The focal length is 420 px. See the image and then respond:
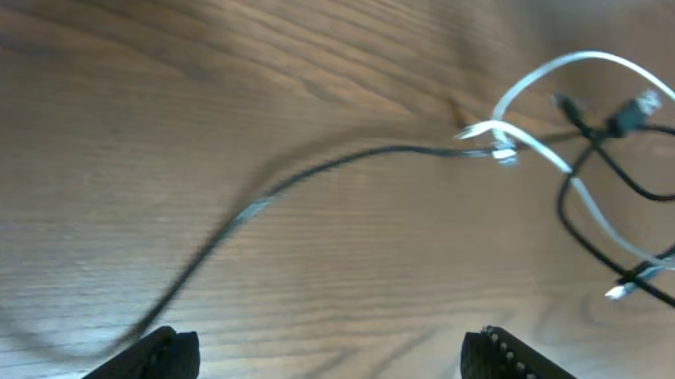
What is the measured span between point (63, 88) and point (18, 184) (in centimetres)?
5.3

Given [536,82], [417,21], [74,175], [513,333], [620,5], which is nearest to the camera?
[74,175]

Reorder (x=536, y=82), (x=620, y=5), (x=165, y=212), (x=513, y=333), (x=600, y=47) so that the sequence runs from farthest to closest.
(x=620, y=5) → (x=600, y=47) → (x=536, y=82) → (x=513, y=333) → (x=165, y=212)

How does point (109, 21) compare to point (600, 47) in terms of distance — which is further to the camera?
point (600, 47)

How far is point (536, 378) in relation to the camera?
0.07 m

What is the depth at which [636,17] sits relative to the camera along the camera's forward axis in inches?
24.11

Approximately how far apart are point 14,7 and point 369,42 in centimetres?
22.1

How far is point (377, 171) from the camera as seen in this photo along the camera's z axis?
1.058 ft

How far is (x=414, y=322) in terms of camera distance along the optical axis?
0.34m

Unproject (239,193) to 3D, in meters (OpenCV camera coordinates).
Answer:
(-0.062, 0.003, 0.259)

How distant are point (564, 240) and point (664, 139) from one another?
1.107ft

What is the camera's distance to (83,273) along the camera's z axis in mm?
209

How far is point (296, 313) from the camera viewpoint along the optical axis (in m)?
0.28

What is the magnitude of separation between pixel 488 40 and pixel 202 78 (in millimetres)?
289

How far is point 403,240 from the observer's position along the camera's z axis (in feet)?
1.10

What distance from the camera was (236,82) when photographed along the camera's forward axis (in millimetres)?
262

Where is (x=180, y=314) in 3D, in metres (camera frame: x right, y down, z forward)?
(-0.091, 0.072, 0.235)

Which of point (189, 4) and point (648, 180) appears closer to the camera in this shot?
point (189, 4)

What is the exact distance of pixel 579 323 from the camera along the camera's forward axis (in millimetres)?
483

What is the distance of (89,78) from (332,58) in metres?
0.16

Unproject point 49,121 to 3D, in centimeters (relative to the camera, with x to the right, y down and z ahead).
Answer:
(-14.4, -3.4, 20.5)

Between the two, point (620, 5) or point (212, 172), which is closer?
point (212, 172)

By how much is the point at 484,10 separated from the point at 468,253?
0.23 meters
